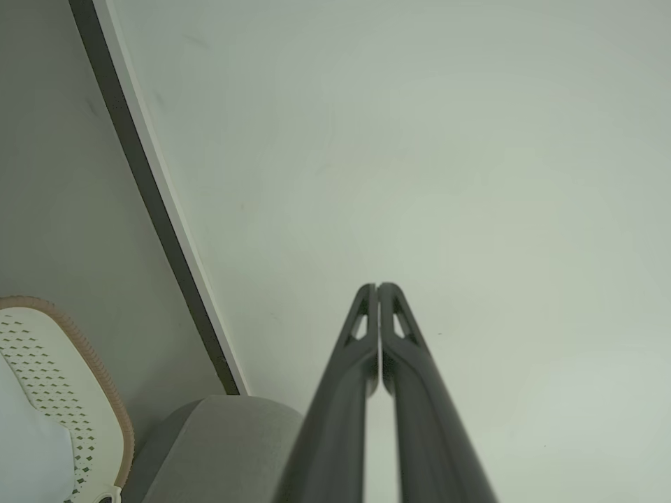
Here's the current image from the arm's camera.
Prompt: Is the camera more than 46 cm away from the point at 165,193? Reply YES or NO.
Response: YES.

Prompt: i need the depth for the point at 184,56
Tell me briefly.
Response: Somewhere near 58.2 cm.

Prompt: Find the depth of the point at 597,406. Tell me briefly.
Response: Maybe 82.9 cm.

